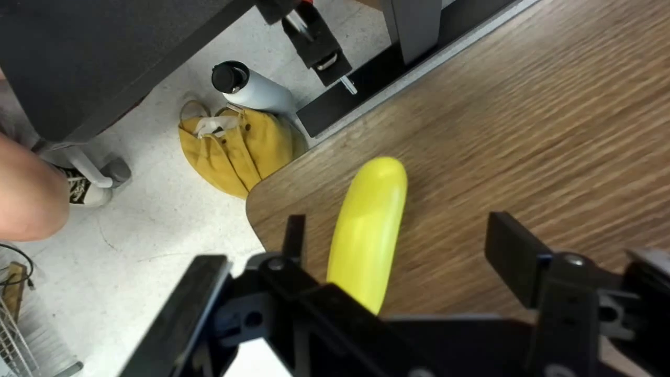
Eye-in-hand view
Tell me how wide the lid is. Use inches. 2.4
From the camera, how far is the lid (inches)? 25.8
